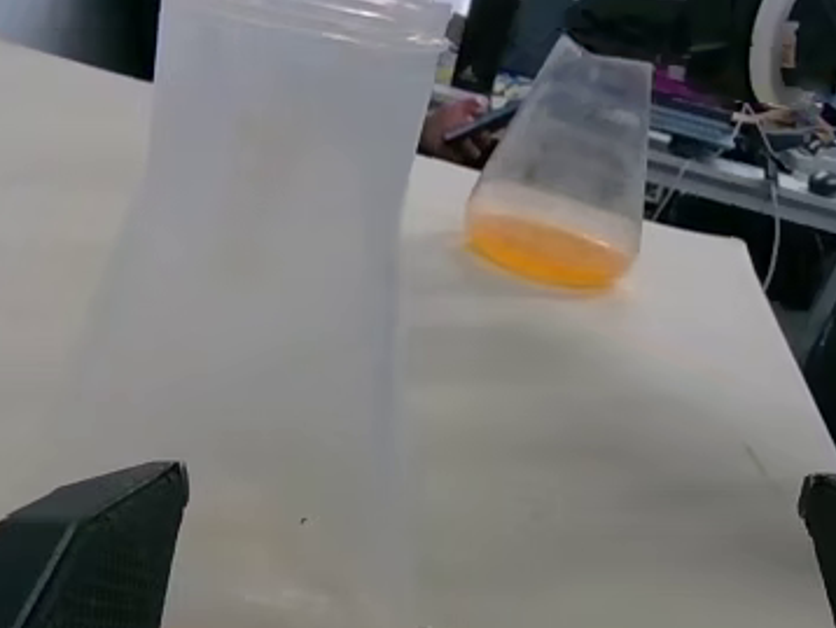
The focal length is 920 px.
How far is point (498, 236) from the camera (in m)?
0.523
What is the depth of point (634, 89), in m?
0.465
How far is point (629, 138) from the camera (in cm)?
48.6
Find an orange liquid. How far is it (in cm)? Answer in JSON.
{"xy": [549, 253], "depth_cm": 52.4}
